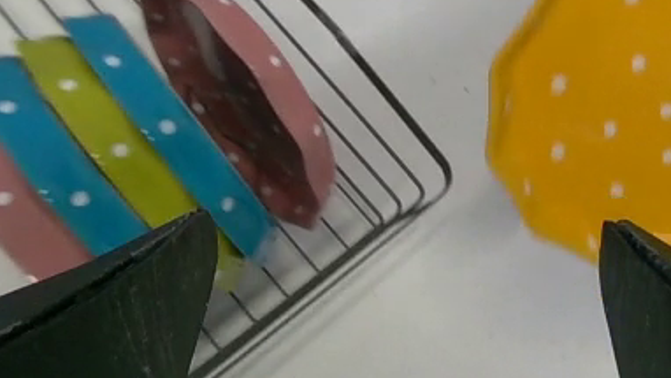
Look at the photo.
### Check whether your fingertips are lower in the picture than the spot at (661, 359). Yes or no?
No

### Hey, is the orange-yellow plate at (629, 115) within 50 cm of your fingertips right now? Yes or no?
Yes

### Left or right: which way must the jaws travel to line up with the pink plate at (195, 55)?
Left

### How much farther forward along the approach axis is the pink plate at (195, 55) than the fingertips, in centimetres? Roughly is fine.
29 cm

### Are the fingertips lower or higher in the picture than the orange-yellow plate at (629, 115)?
Lower

